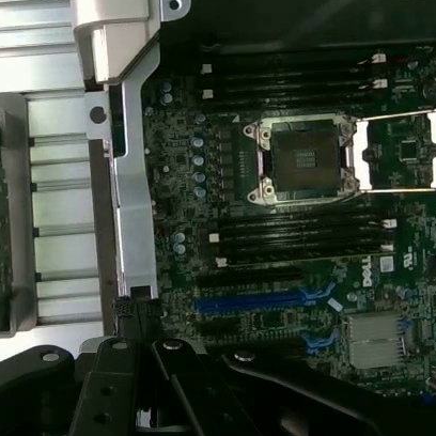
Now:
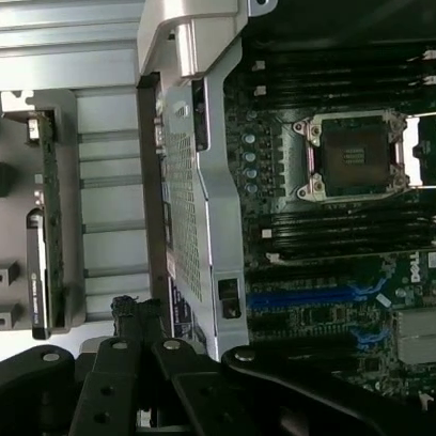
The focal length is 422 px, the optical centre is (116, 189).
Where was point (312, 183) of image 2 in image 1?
[262, 187]
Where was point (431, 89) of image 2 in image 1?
[380, 92]
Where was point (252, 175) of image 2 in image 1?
[201, 179]
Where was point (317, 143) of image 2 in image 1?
[267, 147]
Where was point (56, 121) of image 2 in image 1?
[0, 125]
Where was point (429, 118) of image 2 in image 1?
[378, 121]
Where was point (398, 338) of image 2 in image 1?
[349, 342]
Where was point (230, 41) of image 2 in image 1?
[143, 46]
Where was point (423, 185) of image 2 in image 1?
[373, 189]
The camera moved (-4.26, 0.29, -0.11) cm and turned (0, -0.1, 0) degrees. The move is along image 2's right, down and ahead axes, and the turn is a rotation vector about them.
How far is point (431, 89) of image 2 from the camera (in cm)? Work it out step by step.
In image 1: (380, 92)
Lens distortion: too large to triangulate
Estimated depth ≈ 35.5 cm
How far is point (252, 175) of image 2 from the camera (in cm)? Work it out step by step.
In image 1: (201, 179)
Lens distortion: small
Corrected for the turn = (201, 179) rotated by (0, 0.1, 0) degrees = (202, 179)
Shift in x = 202 - 252 = -50 px
Pixels from centre = 202 - 116 = 86 px
Depth = (focal length × move right - pixels from centre × move ahead) / shift = (422 × (-4.26) - 86 × (-0.11)) / (-50) = (-1797.72 - (-9.46)) / (-50) = -1788.26 / (-50) = 35.8 cm
